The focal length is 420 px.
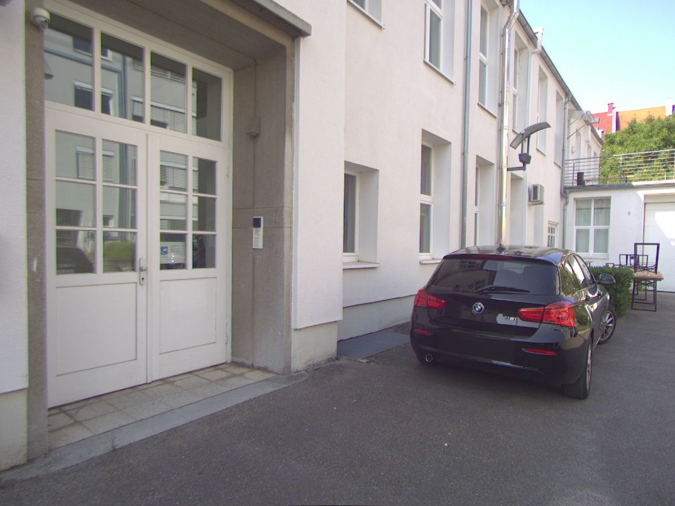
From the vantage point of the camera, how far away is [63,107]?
134 inches

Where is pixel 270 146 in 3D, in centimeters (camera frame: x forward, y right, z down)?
(439, -71, -108)

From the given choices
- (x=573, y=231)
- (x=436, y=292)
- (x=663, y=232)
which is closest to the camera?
(x=436, y=292)

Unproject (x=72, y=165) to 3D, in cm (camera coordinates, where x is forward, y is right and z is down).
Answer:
(694, -444, -141)

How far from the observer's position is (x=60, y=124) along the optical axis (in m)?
3.36

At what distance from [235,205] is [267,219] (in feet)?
1.77

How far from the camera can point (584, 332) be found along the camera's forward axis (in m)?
6.64

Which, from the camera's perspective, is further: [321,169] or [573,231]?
[573,231]

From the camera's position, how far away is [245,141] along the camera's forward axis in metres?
4.60

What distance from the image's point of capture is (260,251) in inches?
175

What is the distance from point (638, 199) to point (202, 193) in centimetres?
1780

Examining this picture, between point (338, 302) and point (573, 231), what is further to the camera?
point (573, 231)

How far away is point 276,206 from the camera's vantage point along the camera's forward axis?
4387mm

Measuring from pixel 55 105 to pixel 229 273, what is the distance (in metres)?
2.23

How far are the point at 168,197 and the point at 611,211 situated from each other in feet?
54.7

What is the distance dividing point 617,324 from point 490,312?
203 inches

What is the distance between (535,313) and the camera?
148 inches

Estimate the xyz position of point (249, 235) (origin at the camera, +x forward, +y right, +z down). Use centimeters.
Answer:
(453, -96, -18)

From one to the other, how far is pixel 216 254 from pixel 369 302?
2.83 meters

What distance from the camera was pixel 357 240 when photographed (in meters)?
6.87

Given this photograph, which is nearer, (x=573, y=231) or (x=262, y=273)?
(x=262, y=273)

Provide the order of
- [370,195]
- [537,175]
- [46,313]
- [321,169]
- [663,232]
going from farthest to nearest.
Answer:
[663,232], [537,175], [370,195], [321,169], [46,313]

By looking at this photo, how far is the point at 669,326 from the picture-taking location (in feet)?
24.3
